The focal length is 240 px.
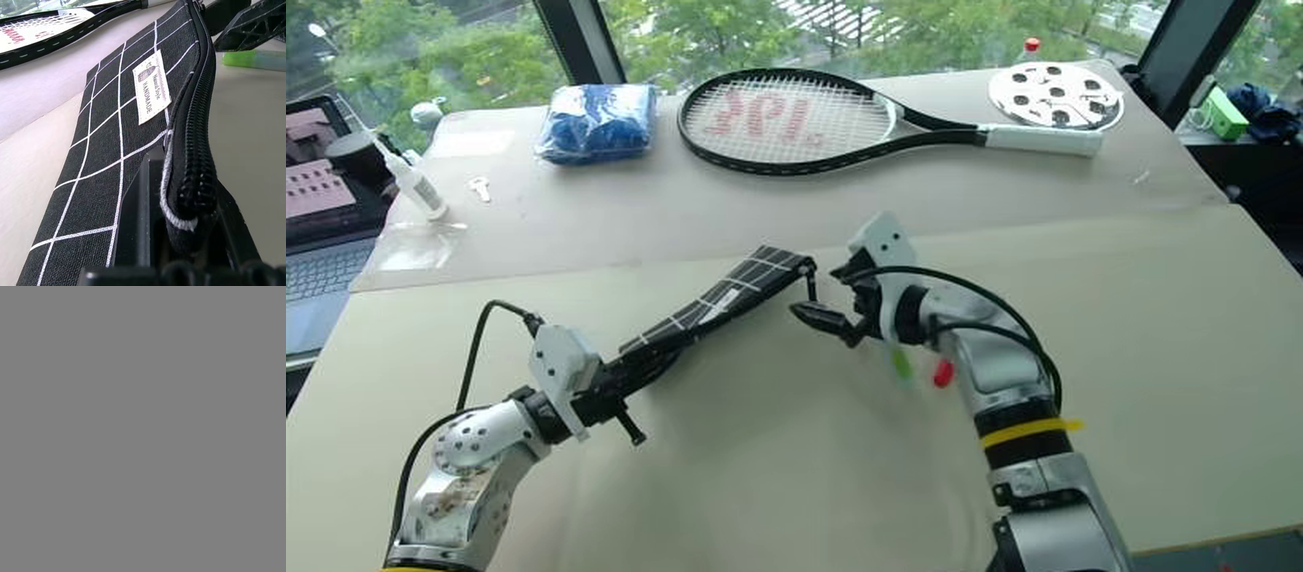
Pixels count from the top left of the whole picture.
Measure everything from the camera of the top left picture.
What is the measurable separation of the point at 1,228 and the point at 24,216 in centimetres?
1.4

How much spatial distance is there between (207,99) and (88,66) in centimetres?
24.6

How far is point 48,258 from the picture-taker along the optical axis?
0.12 metres

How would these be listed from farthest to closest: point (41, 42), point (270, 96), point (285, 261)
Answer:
1. point (41, 42)
2. point (270, 96)
3. point (285, 261)

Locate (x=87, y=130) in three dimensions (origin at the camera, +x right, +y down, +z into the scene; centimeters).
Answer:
(-4.3, -0.9, 18.4)

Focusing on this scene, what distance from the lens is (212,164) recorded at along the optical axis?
0.07 metres

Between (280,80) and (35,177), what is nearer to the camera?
(35,177)

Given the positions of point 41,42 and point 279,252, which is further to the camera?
point 41,42

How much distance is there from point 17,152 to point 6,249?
86 mm

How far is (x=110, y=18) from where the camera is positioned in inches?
17.20

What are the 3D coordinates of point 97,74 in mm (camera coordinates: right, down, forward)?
(-45, -68, 233)

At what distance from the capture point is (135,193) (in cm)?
6.9

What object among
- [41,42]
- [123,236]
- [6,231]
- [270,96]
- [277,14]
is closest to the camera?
[123,236]

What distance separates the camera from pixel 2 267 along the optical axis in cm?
12.3

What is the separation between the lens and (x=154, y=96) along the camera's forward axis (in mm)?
139

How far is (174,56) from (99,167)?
0.08 meters

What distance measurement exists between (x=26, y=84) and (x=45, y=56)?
0.09 metres

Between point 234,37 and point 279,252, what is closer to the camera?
point 279,252

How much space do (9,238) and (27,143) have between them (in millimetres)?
87

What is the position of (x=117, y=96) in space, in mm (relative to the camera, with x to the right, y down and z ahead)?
(-19, -35, 177)

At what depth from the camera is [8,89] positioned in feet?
0.91

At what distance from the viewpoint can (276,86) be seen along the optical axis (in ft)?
0.71

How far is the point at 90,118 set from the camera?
0.19 metres
